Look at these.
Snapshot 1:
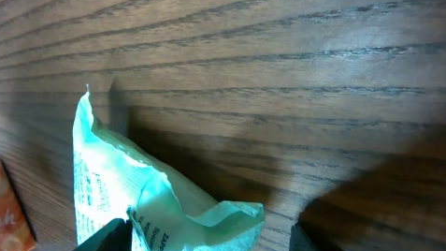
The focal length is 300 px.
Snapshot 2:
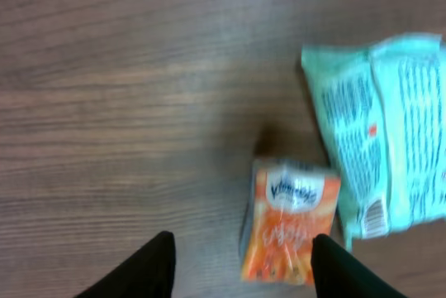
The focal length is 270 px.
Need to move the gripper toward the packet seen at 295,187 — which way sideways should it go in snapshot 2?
right

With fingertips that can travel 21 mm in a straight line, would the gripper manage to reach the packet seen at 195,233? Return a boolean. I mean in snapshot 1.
true

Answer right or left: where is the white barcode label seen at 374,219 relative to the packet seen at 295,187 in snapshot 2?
right

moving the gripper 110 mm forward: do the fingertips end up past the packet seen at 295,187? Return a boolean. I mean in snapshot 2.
true

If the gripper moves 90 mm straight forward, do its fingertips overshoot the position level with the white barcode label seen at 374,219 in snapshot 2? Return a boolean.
true

